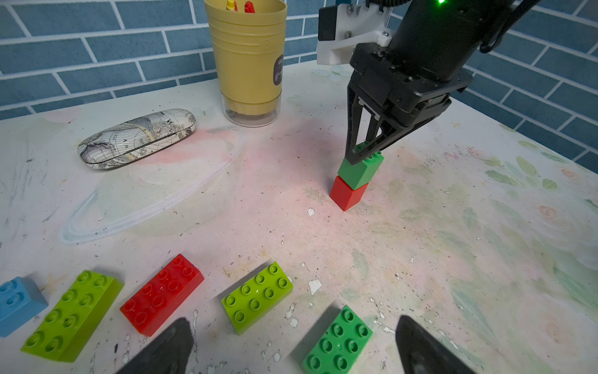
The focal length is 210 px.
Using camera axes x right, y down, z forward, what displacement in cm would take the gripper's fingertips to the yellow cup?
(-6.0, -25.6, 18.4)
